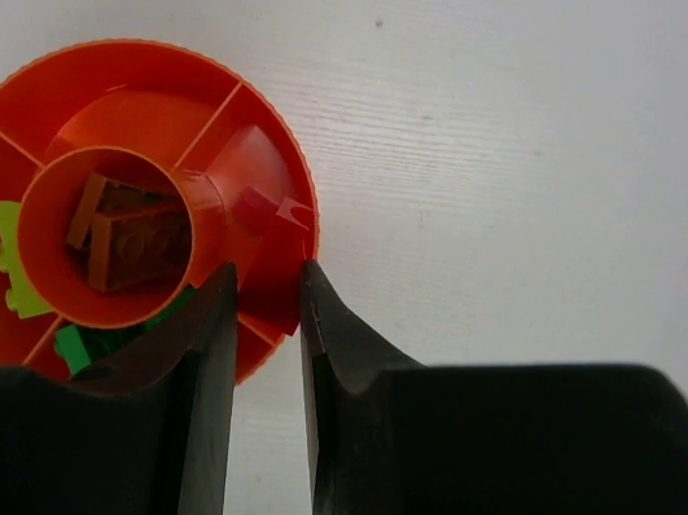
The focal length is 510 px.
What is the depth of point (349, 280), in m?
0.30
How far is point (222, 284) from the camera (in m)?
0.12
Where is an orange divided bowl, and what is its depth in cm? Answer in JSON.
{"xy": [144, 113], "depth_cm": 22.5}
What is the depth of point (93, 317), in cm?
17.8
